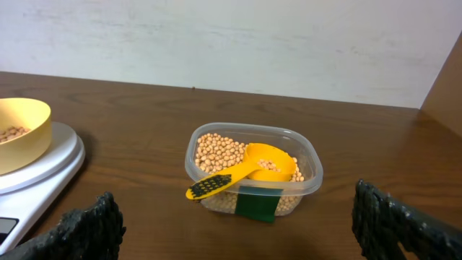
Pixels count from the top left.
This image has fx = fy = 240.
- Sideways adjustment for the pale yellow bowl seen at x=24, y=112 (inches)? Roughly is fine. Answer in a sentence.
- Laterally, the pale yellow bowl seen at x=24, y=112 lies away from the gripper tips by 11 in to the left.
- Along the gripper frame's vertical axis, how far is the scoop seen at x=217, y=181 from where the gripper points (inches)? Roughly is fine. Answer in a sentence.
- In the end effector's frame, the vertical correction needed to align with the scoop seen at x=217, y=181 is 3 in down.
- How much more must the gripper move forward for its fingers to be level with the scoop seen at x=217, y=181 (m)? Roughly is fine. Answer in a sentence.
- The forward offset of the scoop seen at x=217, y=181 from the gripper's fingertips along the approach axis is 0.11 m.
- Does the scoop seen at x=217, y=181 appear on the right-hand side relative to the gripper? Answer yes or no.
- No.
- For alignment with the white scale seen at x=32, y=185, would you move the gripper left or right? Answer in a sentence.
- Compared with the jaws, the white scale seen at x=32, y=185 is off to the left.
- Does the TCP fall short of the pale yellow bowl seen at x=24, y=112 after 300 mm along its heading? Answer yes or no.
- No.
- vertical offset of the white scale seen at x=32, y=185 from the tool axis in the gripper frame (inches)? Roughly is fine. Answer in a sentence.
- For the arm to point straight at the white scale seen at x=32, y=185, its up/down shift in the gripper's frame is 4 in down.
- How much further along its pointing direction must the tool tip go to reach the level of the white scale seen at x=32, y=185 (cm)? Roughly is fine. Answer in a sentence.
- Projected onto the approach axis, the distance from the fingertips to the white scale seen at x=32, y=185 comes to 14 cm.
